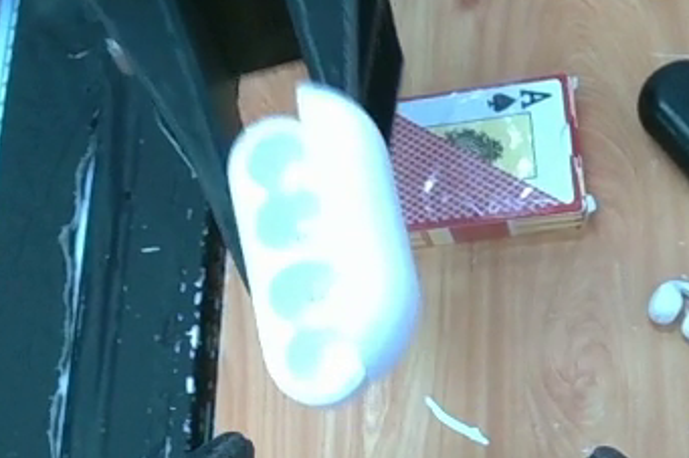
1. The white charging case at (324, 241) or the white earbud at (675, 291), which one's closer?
The white charging case
